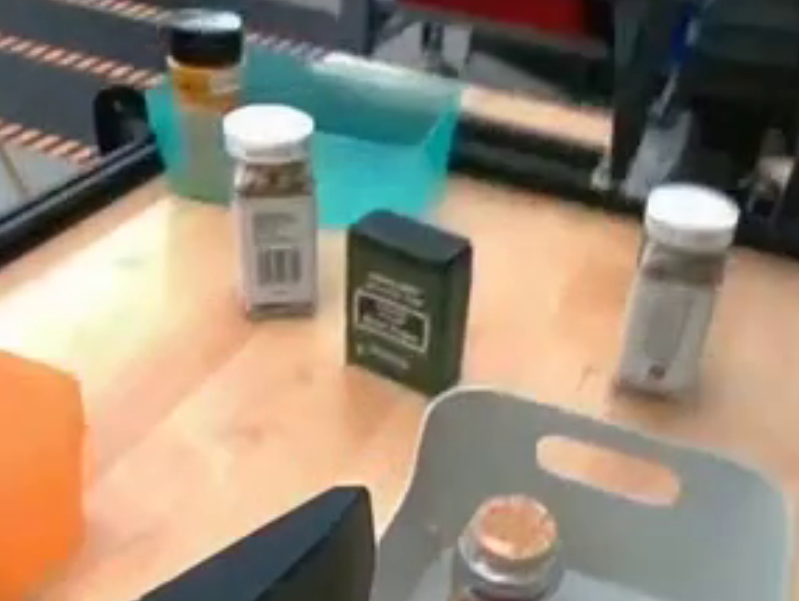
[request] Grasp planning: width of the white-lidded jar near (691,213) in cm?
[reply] 4.0 cm.
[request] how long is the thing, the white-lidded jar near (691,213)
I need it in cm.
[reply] 10.8 cm.
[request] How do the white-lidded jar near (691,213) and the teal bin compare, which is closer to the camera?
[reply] The white-lidded jar.
